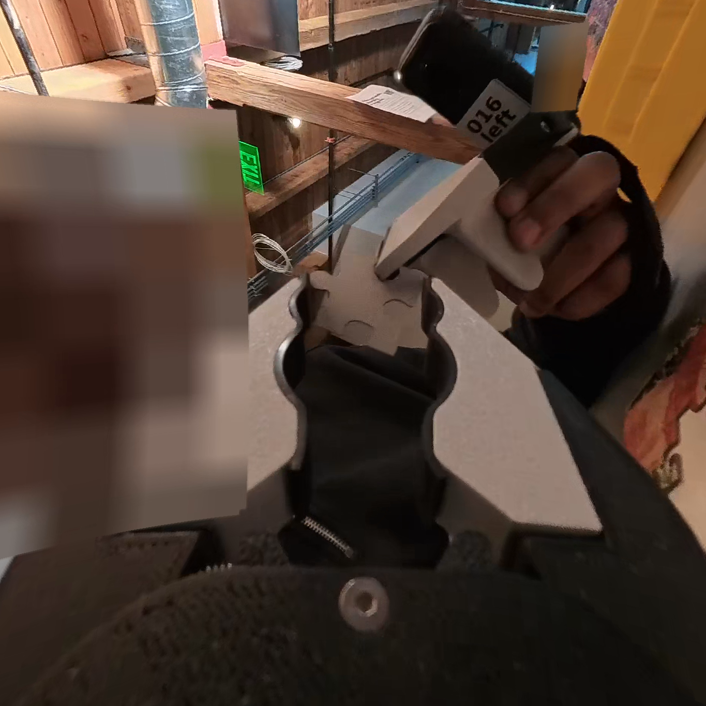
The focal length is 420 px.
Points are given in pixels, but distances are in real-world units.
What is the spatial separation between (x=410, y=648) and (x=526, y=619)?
1.4cm

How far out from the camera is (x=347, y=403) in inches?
15.88

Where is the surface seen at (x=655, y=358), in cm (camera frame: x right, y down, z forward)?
(17.4, 0.2, 23.4)

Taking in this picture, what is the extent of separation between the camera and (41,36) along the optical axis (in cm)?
208.0

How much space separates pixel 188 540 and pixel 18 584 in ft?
0.070

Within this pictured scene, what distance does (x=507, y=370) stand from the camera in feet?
0.300

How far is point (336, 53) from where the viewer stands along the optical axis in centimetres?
390.8

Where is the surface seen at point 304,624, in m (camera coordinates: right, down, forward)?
(-0.005, 0.031, 0.051)

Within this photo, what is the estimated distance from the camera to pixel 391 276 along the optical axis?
0.154 meters

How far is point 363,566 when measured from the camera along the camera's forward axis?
0.963 feet

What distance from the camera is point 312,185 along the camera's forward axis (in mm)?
4652

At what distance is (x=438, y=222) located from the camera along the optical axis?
154 mm

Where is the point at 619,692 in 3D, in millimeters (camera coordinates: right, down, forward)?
(28, 35, 46)

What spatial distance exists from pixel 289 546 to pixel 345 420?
122 millimetres

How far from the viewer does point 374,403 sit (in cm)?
40.4

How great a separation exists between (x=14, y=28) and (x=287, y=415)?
7.796ft
